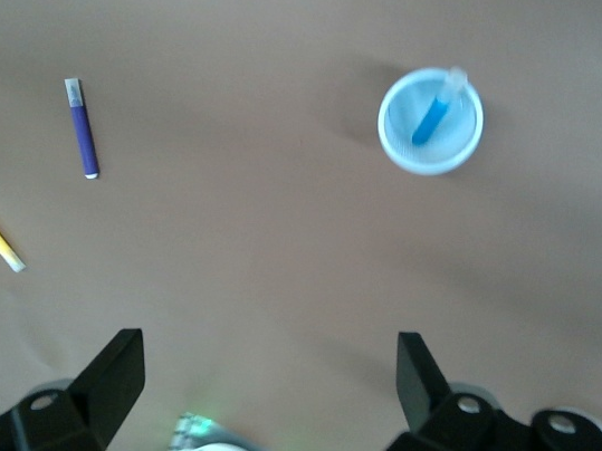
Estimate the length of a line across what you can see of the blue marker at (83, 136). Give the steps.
Actual size ≈ 13.1 cm
Endpoints: (71, 78), (93, 177)
Size in the image = √((93 − 71)² + (177 − 78)²) = 101 px
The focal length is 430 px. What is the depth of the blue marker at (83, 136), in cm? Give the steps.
Depth = focal length × actual size ÷ size in the image = 430 × 13.1 ÷ 101 = 55.8 cm
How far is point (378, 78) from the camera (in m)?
0.473
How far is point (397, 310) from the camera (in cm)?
55.2
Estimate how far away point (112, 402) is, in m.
0.125
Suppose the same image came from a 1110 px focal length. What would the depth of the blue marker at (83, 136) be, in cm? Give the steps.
Depth = focal length × actual size ÷ size in the image = 1110 × 13.1 ÷ 101 = 144.0 cm
